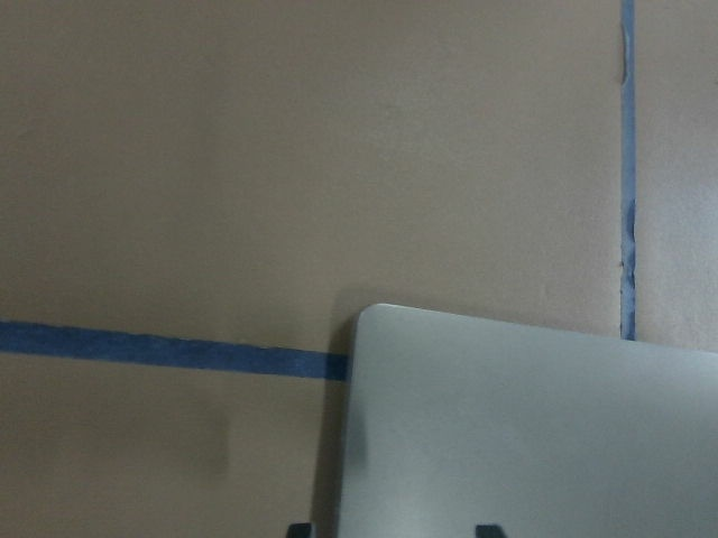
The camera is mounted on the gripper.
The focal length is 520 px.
Input: Tell me if pixel x=419, y=244 is nearer to the camera than 10 centimeters.
(A) No
(B) Yes
Output: (A)
Input: Pixel x=5, y=179 — depth?
(A) 165.1 centimeters
(B) 35.5 centimeters
(C) 16.5 centimeters
(D) 76.6 centimeters
Output: (C)
Input: Depth-wise, pixel x=463, y=112 or pixel x=408, y=489: which comes first?
(A) pixel x=463, y=112
(B) pixel x=408, y=489
Output: (B)
Input: In terms of depth, which comes first from the camera: pixel x=218, y=81 or pixel x=558, y=319?
(A) pixel x=558, y=319
(B) pixel x=218, y=81
Output: (B)
Input: How far does pixel x=600, y=511 lie from the point of view of this shot?
(A) 59.1 centimeters
(B) 23.0 centimeters
(C) 36.9 centimeters
(D) 94.6 centimeters
Output: (B)
Input: Roughly how far is pixel x=463, y=112 from pixel x=408, y=489 in the actual scene?
(A) 6.5 centimeters
(B) 16.2 centimeters
(C) 10.3 centimeters
(D) 25.6 centimeters
Output: (B)
